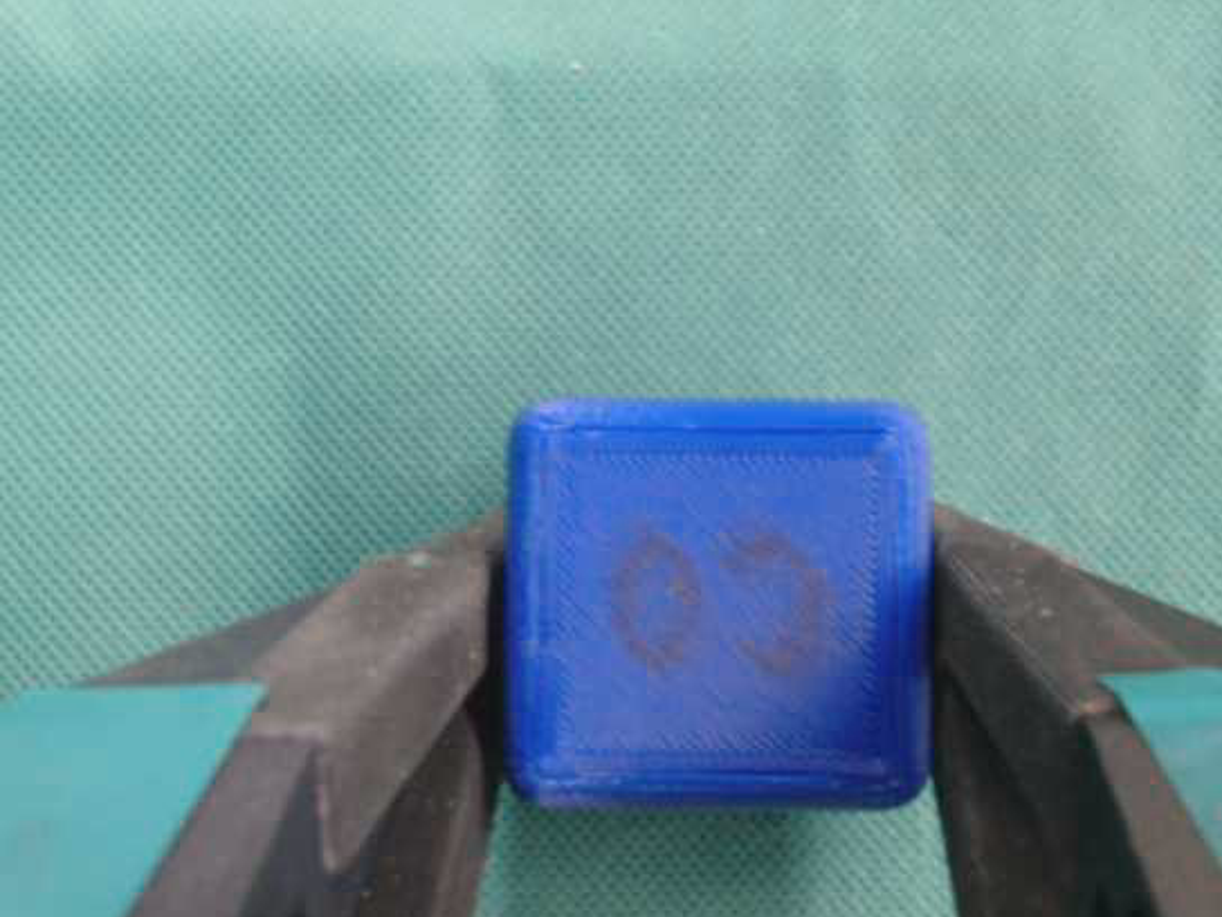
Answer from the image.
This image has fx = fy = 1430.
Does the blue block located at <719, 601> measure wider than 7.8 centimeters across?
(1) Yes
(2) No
2
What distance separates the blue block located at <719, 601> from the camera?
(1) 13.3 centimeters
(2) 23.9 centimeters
1
